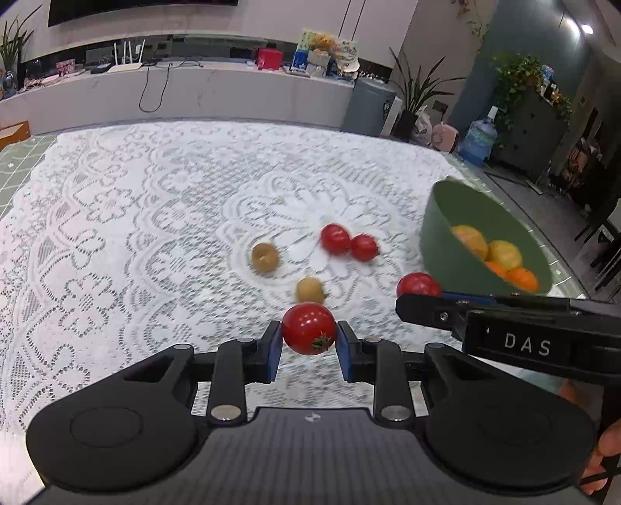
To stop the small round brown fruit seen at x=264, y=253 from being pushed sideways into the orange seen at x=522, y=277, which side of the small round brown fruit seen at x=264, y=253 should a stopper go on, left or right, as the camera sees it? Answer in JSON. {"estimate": "right"}
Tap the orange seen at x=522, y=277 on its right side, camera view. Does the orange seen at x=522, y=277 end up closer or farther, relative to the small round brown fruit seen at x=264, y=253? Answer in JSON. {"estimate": "closer"}
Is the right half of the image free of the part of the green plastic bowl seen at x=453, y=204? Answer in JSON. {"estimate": "no"}
